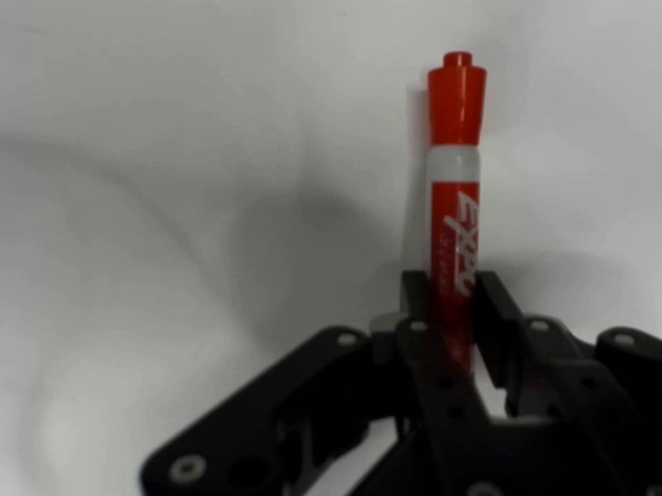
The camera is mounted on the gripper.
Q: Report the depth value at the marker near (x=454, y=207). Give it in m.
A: Around 0.155 m
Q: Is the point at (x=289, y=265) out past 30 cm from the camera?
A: No
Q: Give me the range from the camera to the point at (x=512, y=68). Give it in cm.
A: Around 16.8 cm
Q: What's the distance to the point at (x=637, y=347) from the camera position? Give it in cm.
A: Around 11.3 cm
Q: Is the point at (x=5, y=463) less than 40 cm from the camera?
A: Yes
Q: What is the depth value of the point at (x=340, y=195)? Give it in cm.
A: Around 17.7 cm
